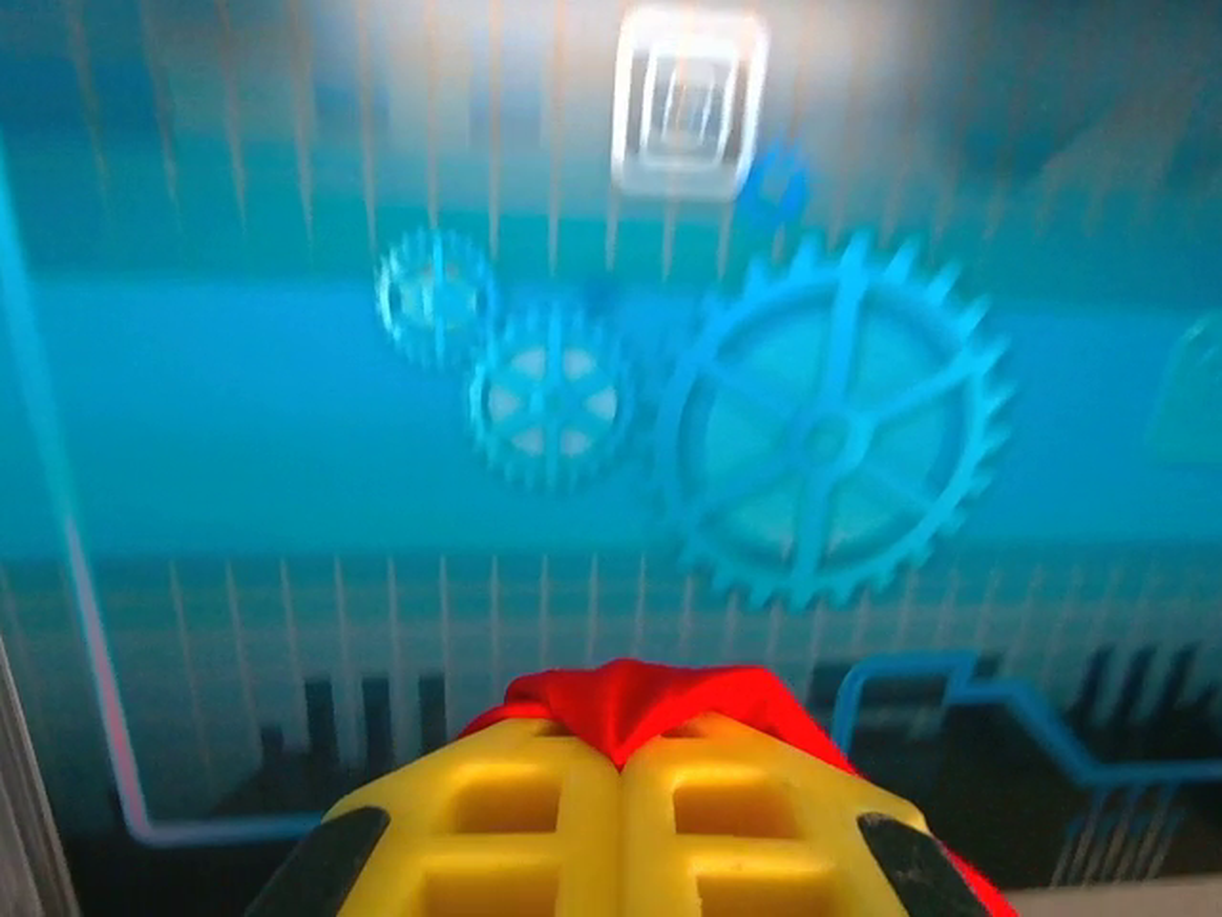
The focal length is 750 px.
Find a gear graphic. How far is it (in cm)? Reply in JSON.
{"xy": [829, 430], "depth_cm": 54.9}
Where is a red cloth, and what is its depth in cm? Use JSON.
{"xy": [621, 705], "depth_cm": 8.4}
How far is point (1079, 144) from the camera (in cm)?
49.6
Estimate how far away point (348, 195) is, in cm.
45.0
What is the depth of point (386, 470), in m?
0.516
